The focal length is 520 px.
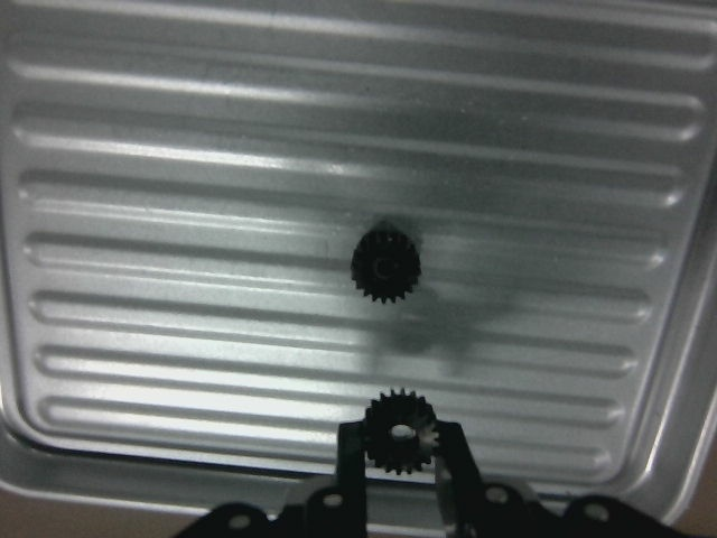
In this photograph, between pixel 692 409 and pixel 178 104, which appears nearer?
pixel 178 104

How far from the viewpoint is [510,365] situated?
0.179 metres

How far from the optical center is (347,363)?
18.1cm

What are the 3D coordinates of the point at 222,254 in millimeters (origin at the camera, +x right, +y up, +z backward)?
(-45, 5, -170)

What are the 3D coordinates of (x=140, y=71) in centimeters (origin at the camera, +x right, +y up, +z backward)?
(-6.5, 5.9, -15.4)

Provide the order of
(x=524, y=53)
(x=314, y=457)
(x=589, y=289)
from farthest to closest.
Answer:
(x=314, y=457) > (x=589, y=289) > (x=524, y=53)

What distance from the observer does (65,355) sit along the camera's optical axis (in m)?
0.183

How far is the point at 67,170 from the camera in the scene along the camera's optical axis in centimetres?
16.3

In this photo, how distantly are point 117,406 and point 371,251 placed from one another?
0.111 metres

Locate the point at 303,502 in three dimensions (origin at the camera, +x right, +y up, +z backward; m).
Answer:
(-0.013, -0.053, -0.117)

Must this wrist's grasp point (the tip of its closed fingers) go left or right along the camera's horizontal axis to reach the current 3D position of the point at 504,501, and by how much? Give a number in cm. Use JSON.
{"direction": "right", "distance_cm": 1.9}

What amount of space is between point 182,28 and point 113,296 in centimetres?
8.8

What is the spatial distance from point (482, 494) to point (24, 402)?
6.57 inches

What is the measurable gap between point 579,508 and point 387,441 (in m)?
0.055

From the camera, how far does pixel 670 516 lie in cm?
18.3

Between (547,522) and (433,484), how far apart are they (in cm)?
9.1

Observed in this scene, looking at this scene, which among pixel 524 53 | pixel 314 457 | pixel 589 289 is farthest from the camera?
pixel 314 457

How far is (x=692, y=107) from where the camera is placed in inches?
6.01

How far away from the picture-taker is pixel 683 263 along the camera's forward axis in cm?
16.7

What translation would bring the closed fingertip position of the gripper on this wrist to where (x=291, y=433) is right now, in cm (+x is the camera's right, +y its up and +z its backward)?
(-3.7, -0.2, -2.9)

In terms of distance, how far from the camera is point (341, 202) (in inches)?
6.46

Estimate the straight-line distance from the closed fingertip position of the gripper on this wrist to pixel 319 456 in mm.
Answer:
44

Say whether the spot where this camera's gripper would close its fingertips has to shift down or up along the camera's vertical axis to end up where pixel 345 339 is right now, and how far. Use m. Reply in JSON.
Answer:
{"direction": "up", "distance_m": 0.034}

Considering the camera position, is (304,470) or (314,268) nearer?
(314,268)

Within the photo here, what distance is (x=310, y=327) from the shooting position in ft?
0.580

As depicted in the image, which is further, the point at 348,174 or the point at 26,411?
the point at 26,411

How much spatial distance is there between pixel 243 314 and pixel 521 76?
0.376ft
